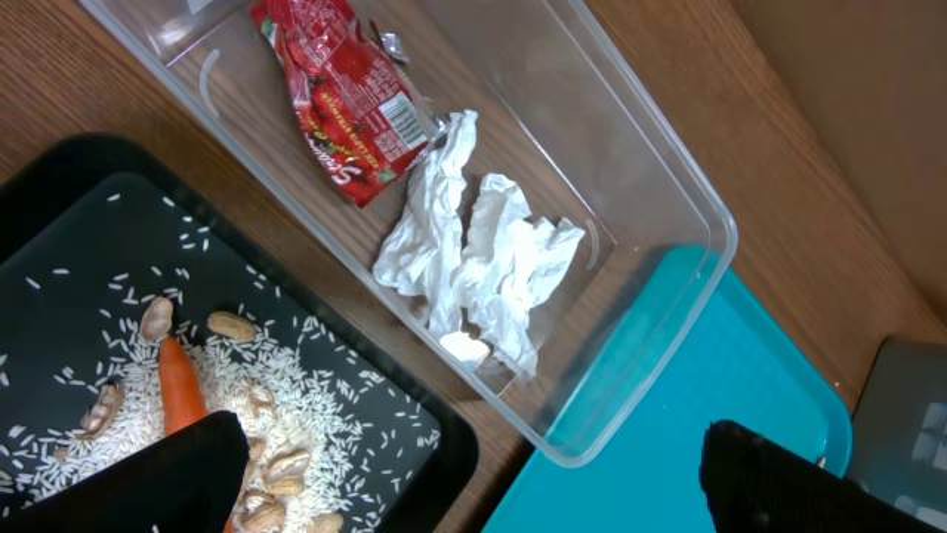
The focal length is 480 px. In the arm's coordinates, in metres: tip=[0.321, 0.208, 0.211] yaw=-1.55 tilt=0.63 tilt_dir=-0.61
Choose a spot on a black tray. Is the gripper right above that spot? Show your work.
Black tray: at (93, 168)
Where the gripper would land: (333, 336)
Gap right in the image ~ -0.124 m
Gap up in the image ~ 0.091 m
Image right, in the arm's axes = (cos(yaw), sin(yaw)) = (cos(-1.55), sin(-1.55)) = (0.021, -1.000)
Image up, in the arm's axes = (-sin(yaw), cos(yaw)) = (1.000, 0.021)
Move = gap right * image right + gap up * image up = -0.124 * (0.021, -1.000) + 0.091 * (1.000, 0.021) = (0.088, 0.126) m
Target = tip + move = (0.321, 0.208) + (0.088, 0.126) = (0.409, 0.334) m
Distance to move = sqrt(0.088**2 + 0.126**2) = 0.154 m
Lined up (within 0.02 m)? 0.154 >= 0.02, so no
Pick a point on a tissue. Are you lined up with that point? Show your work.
Tissue: at (419, 259)
Where the gripper would land: (333, 336)
Gap right in the image ~ 0.048 m
Gap up in the image ~ 0.047 m
Image right, in the arm's axes = (cos(yaw), sin(yaw)) = (cos(-1.55), sin(-1.55)) = (0.021, -1.000)
Image up, in the arm's axes = (-sin(yaw), cos(yaw)) = (1.000, 0.021)
Move = gap right * image right + gap up * image up = 0.048 * (0.021, -1.000) + 0.047 * (1.000, 0.021) = (0.048, -0.047) m
Target = tip + move = (0.321, 0.208) + (0.048, -0.047) = (0.369, 0.161) m
Distance to move = sqrt(0.048**2 + (-0.047)**2) = 0.067 m
Lined up (within 0.02 m)? 0.067 >= 0.02, so no
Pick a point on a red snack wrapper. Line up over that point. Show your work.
Red snack wrapper: at (349, 94)
Where the gripper would land: (333, 336)
Gap right in the image ~ 0.003 m
Gap up in the image ~ 0.143 m
Image right, in the arm's axes = (cos(yaw), sin(yaw)) = (cos(-1.55), sin(-1.55)) = (0.021, -1.000)
Image up, in the arm's axes = (-sin(yaw), cos(yaw)) = (1.000, 0.021)
Move = gap right * image right + gap up * image up = 0.003 * (0.021, -1.000) + 0.143 * (1.000, 0.021) = (0.143, 0.000) m
Target = tip + move = (0.321, 0.208) + (0.143, 0.000) = (0.464, 0.208) m
Distance to move = sqrt(0.143**2 + 0.000**2) = 0.143 m
Lined up already (within 0.02 m)? 0.143 >= 0.02, so no
